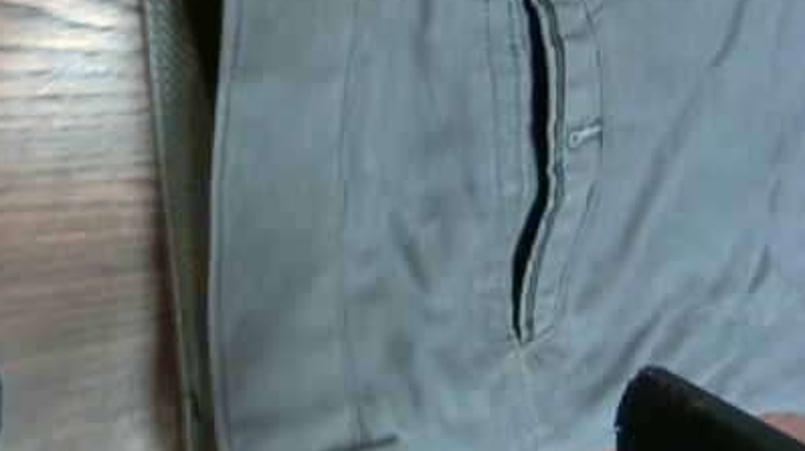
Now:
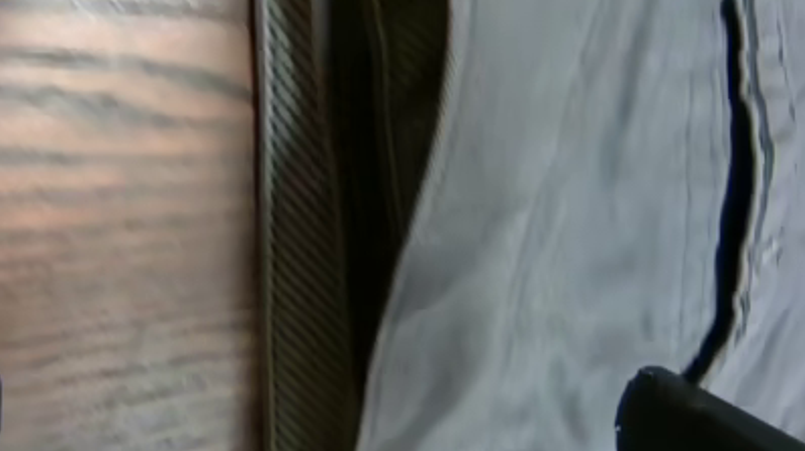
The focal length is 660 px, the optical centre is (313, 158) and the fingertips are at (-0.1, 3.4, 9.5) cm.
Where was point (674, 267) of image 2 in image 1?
[487, 139]
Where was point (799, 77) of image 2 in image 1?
out of view
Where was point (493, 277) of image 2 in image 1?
[318, 134]
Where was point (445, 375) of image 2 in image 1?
[284, 214]
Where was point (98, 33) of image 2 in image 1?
out of view
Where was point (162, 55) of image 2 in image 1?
out of view
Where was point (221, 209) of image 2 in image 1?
[124, 92]
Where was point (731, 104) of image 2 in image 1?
[526, 10]
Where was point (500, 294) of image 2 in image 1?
[329, 149]
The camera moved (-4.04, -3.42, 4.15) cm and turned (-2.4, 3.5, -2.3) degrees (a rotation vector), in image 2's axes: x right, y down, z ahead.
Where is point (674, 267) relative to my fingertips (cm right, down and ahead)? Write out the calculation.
Same point in image 1: (487, 139)
Lens distortion: small
With the camera's turn undone = (487, 139) rotated by (2.4, -3.5, 2.3) degrees = (446, 118)
Disparity in x = 446 - 674 = -228 px
Pixels from centre = 446 - 313 = 133 px
Depth = (focal length · move right - pixels from centre · move ahead) / disparity = (660 · (-4.04) - 133 · 4.15) / (-228) = (-2666.4 - 551.95) / (-228) = -3218.35 / (-228) = 14.1 cm
Right of the camera = (x - centre x) · depth / focal length = (674 - 313) · 14.1 / 660 = 7.7 cm
Down from the camera = (y - centre y) · depth / focal length = (267 - 158) · 14.1 / 660 = 2.3 cm
Offset = (right, down, depth) - fingertips = (7.7, 2.3, 14.1) - (-0.1, 3.4, 9.5) = (7.8, -1.1, 4.6) cm
Is that point where the fingertips would close? no
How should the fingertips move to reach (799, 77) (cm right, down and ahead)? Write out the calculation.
Same point in image 1: out of view, so can't triangulate
Estimated depth ≈ 16.4 cm
Right of the camera ≈ 12.3 cm
Down from the camera ≈ -2.0 cm
Offset = (right, down, depth) - fingertips = (12.3, -2.0, 16.4) - (-0.1, 3.4, 9.5) = (12.4, -5.4, 6.9) cm
Is that point where the fingertips would close? no
